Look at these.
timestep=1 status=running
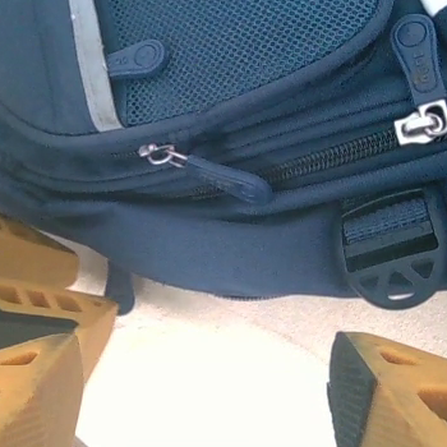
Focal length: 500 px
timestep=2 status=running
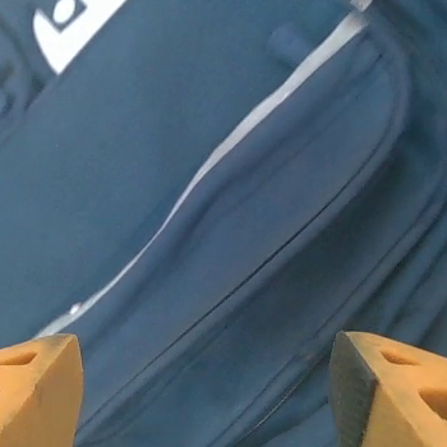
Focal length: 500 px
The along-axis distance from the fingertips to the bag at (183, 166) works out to 13 cm.
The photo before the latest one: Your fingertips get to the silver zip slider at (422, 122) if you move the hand 6 cm right, 2 cm up and 7 cm forward.
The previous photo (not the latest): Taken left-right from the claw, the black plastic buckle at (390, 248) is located 5 cm right.
